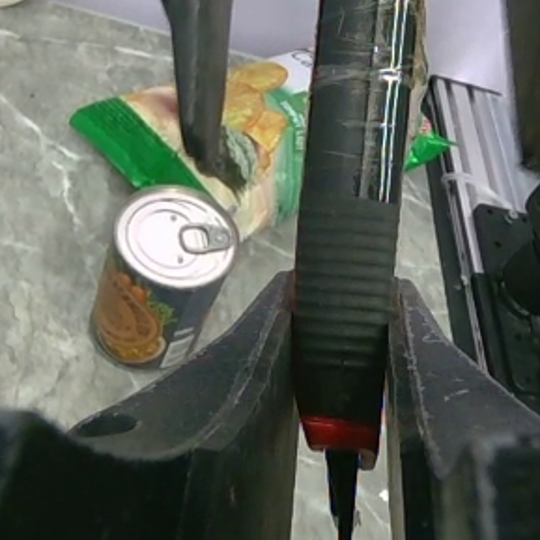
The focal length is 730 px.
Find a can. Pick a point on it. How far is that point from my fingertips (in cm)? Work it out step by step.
Where the fingertips would meet: pixel (347, 293), depth ~ 14.9 cm
Can: pixel (174, 247), depth ~ 42.8 cm
Ahead = object depth - fingertip depth = 42.8 - 14.9 = 27.9 cm
Right of the fingertips ~ -11.2 cm
Down from the fingertips ~ 0.6 cm
Straight-line distance = sqrt(ahead**2 + right**2 + down**2) = sqrt(27.9**2 + (-11.2)**2 + 0.6**2) = 30.1 cm
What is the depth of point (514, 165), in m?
0.798
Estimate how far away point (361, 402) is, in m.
0.116
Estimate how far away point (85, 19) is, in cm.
67.2
